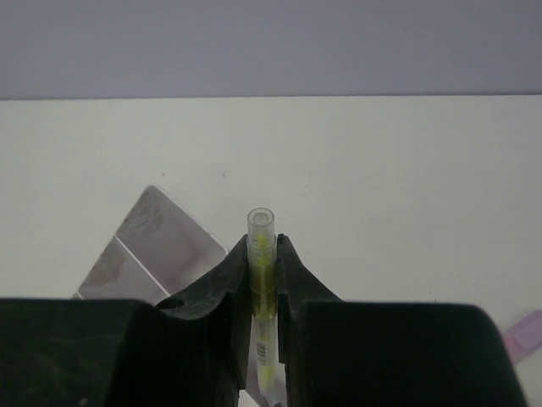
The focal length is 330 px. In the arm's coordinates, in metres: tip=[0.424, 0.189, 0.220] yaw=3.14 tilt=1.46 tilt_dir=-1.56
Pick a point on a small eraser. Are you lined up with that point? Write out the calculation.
Small eraser: at (522, 338)
Spot straight below the gripper: (296, 339)
Offset right in the picture ~ 0.201 m
Offset up in the picture ~ -0.005 m
Picture right, in the arm's axes = (cos(yaw), sin(yaw)) = (cos(3.14), sin(3.14)) = (-1.000, 0.002)
Picture up, in the arm's axes = (-sin(yaw), cos(yaw)) = (-0.002, -1.000)
Move = offset right * picture right + offset up * picture up = 0.201 * (-1.000, 0.002) + (-0.005) * (-0.002, -1.000) = (-0.201, 0.005) m
Goal = tip + move = (0.424, 0.189) + (-0.201, 0.005) = (0.223, 0.194) m
Length of the move = sqrt((-0.201)**2 + 0.005**2) = 0.201 m
Lined up (within 0.02 m)? 0.201 >= 0.02, so no
